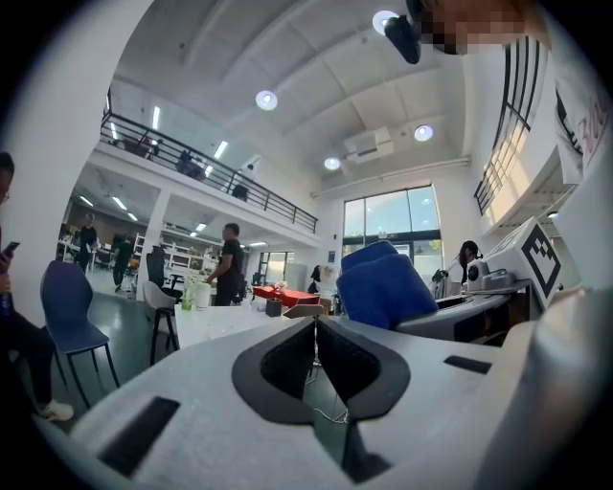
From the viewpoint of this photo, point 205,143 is 442.1 cm away.
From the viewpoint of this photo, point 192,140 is 412.1 cm away.
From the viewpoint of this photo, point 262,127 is 423.2 cm away.
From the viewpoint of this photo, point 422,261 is 408.2 cm away.
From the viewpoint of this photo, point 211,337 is 51.4 cm away.
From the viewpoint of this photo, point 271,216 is 452.0 cm away.
